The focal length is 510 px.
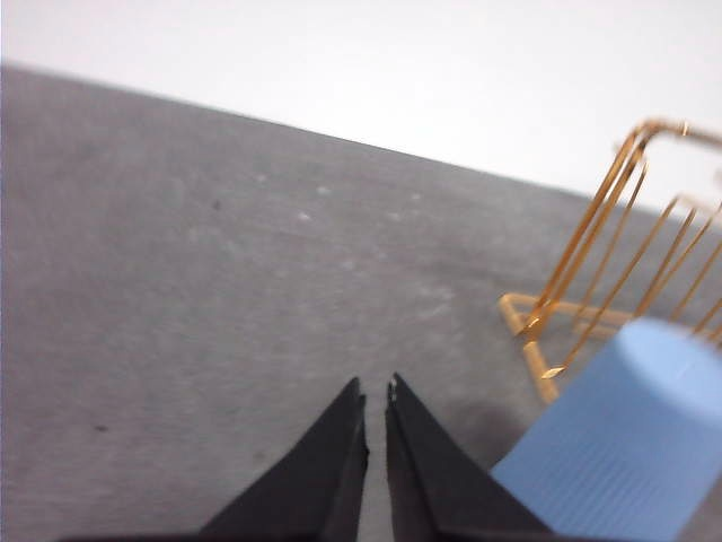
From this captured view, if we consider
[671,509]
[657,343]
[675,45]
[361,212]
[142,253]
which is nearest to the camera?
[671,509]

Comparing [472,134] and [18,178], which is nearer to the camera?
[18,178]

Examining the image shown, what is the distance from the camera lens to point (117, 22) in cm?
63.3

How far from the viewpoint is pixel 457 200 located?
2.075 ft

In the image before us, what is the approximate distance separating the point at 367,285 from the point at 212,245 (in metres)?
0.124

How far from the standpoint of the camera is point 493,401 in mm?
330

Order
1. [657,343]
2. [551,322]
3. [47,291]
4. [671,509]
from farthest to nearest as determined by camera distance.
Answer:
[551,322]
[47,291]
[657,343]
[671,509]

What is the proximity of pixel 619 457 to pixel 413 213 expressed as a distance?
1.275 feet

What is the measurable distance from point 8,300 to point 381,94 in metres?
0.527

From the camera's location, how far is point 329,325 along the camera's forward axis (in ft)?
1.153

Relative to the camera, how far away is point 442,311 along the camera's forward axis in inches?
15.99

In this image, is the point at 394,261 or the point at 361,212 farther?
the point at 361,212

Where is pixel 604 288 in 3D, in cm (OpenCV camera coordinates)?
(23.2, 1.9, 52.3)

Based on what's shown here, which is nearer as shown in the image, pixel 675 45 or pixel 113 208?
pixel 113 208

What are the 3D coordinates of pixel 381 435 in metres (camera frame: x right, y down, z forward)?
(0.003, 0.090, 0.281)

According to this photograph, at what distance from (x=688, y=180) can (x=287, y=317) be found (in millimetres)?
715

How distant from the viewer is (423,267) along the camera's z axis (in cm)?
46.0

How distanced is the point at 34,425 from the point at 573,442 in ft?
0.780

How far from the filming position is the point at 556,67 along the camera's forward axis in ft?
2.274

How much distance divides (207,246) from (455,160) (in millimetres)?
459

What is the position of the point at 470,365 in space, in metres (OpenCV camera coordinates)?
(0.066, 0.066, 0.356)

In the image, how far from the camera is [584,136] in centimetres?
74.7

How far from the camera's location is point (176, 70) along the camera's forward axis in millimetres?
667
